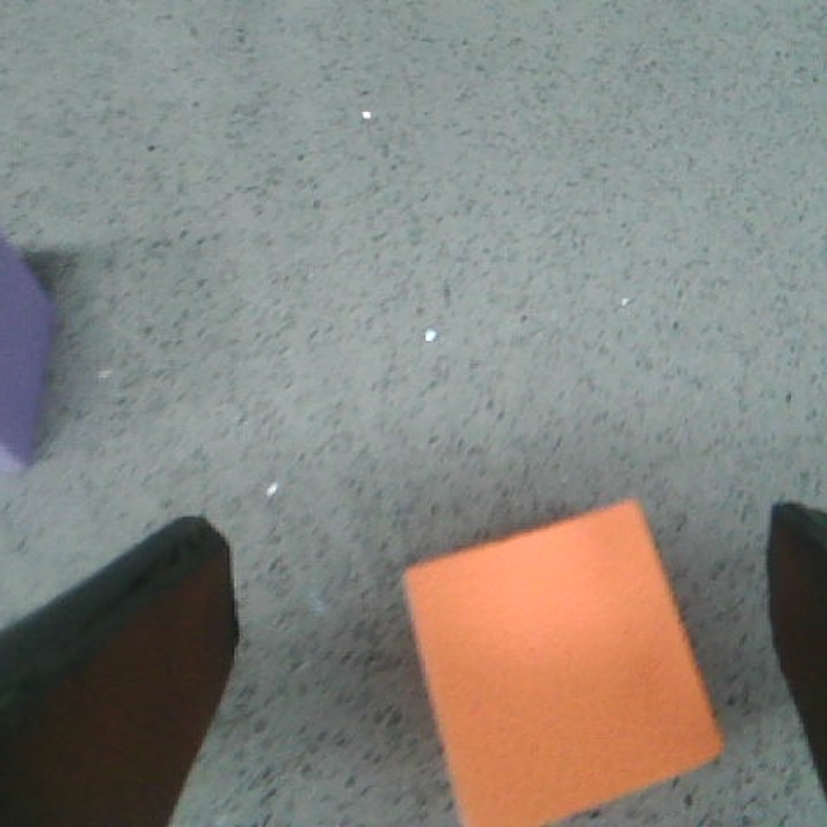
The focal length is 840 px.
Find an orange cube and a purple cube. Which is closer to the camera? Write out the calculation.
Orange cube: at (567, 690), depth ≈ 18.8 cm
Purple cube: at (0, 317), depth ≈ 24.9 cm
Comparison: 18.8 < 24.9
Closer to the camera: orange cube
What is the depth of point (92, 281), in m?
0.298
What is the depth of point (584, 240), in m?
0.320
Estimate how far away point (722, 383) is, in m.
0.296
